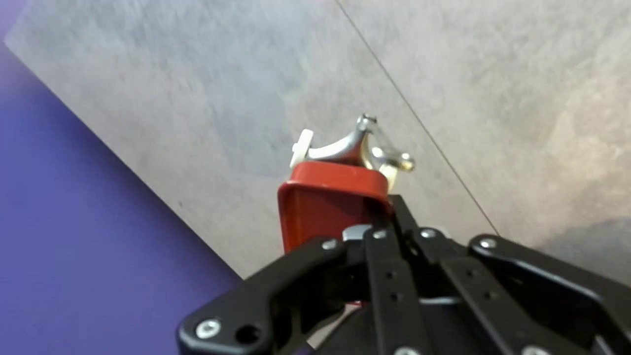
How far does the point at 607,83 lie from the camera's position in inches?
8.98

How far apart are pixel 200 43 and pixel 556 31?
0.23m

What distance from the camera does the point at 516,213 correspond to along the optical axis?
0.910 ft

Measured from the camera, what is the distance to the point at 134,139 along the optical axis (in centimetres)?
30.0

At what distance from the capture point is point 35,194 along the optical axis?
280 mm

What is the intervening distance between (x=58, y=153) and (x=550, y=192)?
1.276 feet

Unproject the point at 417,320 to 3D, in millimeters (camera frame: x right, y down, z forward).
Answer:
(22, 31, 79)

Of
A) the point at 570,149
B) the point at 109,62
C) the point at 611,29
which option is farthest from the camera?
the point at 109,62

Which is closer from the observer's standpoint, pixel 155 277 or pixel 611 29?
pixel 611 29

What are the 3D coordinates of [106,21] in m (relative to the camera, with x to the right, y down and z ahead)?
(-0.152, -0.114, 0.260)

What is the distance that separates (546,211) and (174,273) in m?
0.32

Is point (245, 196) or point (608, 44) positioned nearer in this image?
point (608, 44)

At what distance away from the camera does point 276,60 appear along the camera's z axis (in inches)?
9.99

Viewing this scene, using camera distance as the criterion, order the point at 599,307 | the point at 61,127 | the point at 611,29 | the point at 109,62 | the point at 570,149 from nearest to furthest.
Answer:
1. the point at 599,307
2. the point at 611,29
3. the point at 570,149
4. the point at 109,62
5. the point at 61,127

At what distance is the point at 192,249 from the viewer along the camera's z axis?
0.35 m

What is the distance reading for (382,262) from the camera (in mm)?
104

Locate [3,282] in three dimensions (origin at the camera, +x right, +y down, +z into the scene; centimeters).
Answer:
(-21.8, 7.1, 25.1)

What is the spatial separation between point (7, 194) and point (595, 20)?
40.9cm

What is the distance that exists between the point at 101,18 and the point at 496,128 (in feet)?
0.96

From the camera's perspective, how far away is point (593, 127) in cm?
24.2

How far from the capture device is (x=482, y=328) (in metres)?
0.08

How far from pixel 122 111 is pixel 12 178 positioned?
0.301 ft
